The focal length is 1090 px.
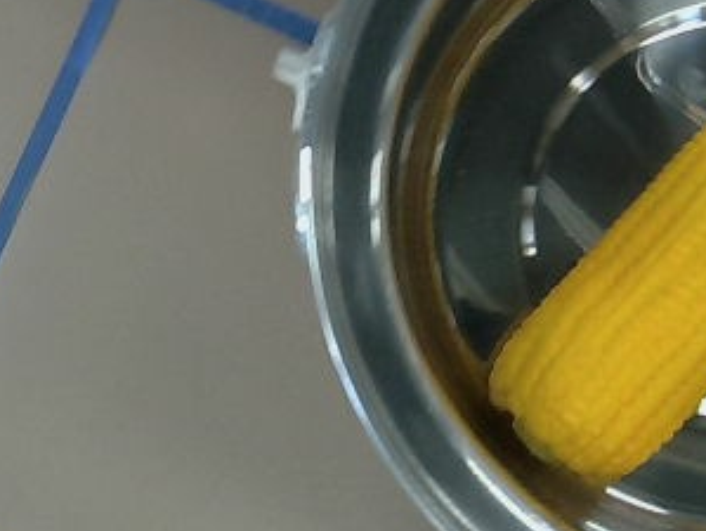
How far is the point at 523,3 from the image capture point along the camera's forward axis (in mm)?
352

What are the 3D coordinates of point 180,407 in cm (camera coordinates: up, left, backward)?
(-5.4, 6.6, -41.3)

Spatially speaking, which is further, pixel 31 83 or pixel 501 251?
pixel 31 83

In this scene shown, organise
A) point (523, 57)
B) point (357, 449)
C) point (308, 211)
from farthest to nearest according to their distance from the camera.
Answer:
point (357, 449) > point (523, 57) > point (308, 211)

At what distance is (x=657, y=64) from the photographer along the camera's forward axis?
0.37m

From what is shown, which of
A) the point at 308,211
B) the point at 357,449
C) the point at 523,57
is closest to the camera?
the point at 308,211

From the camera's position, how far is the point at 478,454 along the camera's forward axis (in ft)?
0.90

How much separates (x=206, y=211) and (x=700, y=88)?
17.8cm

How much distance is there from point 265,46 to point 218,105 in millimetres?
28

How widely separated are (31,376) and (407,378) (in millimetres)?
204

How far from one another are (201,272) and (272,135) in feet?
0.19

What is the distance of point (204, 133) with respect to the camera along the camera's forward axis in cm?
41.3

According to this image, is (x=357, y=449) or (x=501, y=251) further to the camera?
(x=357, y=449)

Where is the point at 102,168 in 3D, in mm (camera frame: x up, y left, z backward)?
(38, 97, -419)

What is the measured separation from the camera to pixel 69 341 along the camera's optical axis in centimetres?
42.0

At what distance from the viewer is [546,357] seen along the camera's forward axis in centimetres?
30.7

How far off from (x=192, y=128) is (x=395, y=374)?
0.18 metres

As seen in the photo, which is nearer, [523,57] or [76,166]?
[523,57]

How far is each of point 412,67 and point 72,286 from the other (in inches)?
7.33

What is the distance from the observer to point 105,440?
1.369 ft

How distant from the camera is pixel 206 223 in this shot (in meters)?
0.41

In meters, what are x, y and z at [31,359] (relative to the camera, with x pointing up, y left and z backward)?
(-0.037, 0.127, -0.422)

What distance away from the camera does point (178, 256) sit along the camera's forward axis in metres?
0.41
